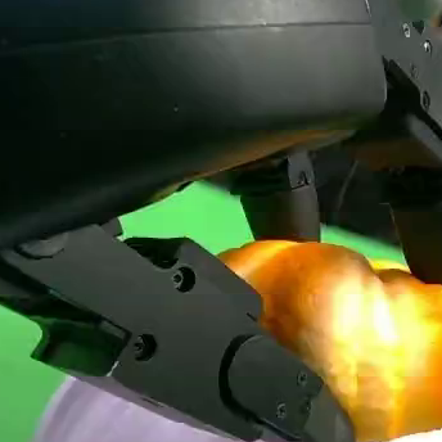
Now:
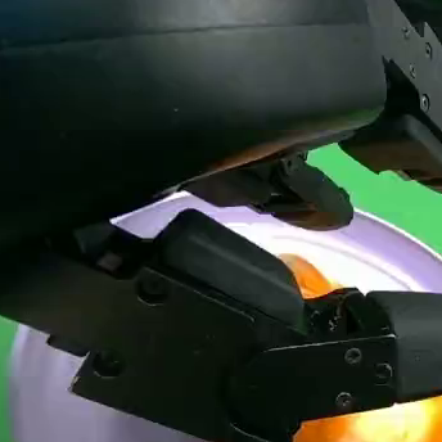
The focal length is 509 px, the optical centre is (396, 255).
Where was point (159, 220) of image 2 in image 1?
hidden
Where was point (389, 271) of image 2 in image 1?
hidden
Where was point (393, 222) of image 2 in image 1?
hidden
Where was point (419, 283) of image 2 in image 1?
hidden
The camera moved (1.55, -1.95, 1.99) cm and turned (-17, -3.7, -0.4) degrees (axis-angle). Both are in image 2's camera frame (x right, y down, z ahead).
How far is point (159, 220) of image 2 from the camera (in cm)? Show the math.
Match in image 1: hidden, so can't triangulate
Estimated depth ≈ 21.0 cm
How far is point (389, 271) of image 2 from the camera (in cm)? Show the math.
Match in image 1: hidden, so can't triangulate
Estimated depth ≈ 27.1 cm
